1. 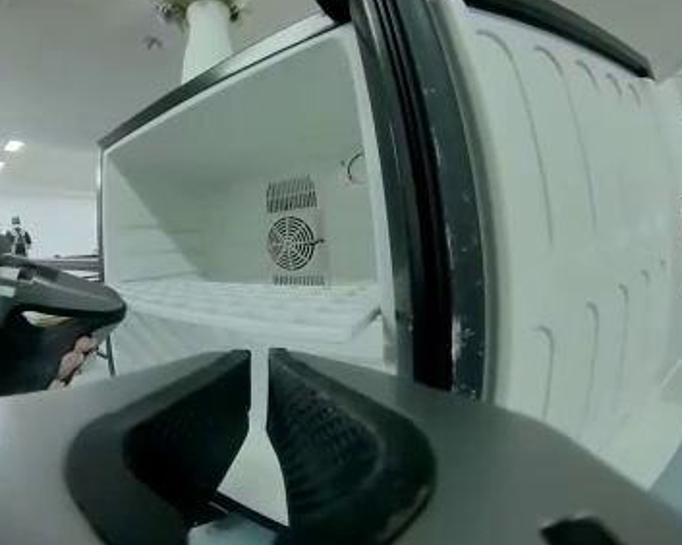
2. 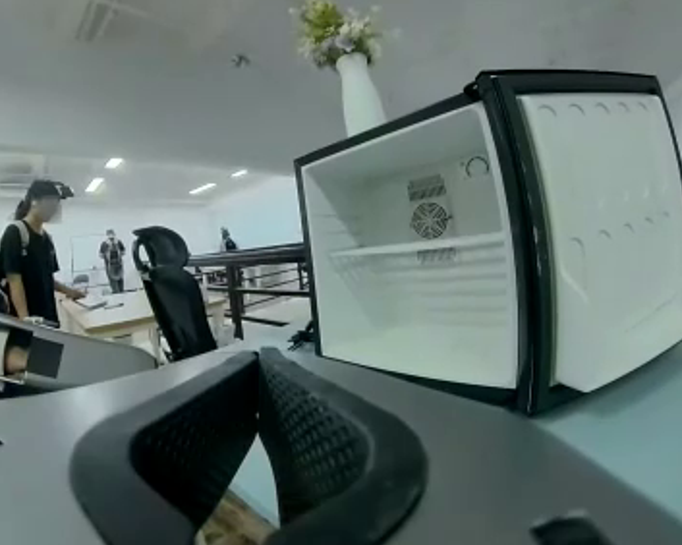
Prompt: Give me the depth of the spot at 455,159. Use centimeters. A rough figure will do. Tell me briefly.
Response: Depth: 59 cm.

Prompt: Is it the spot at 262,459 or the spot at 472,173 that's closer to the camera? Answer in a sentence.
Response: The spot at 262,459 is closest.

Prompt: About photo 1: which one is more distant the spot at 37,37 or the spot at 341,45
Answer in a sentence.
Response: The spot at 37,37 is the more distant one.

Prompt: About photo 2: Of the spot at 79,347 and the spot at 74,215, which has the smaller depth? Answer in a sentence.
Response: It looks like the spot at 79,347 is nearer.

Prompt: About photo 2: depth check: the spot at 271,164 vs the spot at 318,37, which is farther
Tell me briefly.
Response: Farther: the spot at 271,164

